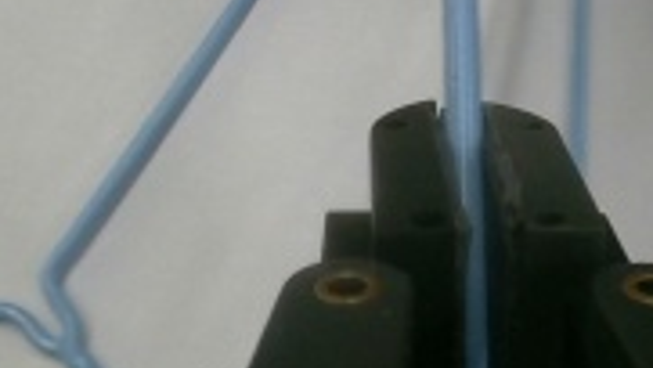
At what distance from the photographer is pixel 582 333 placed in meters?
0.079

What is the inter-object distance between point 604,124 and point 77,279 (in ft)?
0.512

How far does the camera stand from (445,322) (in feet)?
0.290

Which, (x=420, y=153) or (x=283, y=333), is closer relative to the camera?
(x=283, y=333)

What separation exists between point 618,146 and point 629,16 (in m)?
0.049

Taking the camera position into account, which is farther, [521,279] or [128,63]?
[128,63]

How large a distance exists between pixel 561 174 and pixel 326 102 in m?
0.142

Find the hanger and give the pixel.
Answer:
(467, 30)

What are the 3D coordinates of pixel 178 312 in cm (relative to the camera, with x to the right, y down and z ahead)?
(-3.7, 3.3, 20.4)

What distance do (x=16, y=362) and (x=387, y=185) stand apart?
5.40 inches

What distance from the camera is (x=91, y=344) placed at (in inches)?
7.88

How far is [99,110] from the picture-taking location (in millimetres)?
229

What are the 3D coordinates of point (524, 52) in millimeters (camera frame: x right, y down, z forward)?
(62, -41, 242)

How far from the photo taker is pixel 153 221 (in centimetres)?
21.5

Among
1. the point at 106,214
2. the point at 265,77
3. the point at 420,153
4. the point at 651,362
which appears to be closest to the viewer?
the point at 651,362

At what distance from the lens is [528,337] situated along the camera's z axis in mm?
85

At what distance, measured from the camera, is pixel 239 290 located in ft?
0.680

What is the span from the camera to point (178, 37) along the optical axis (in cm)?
24.0
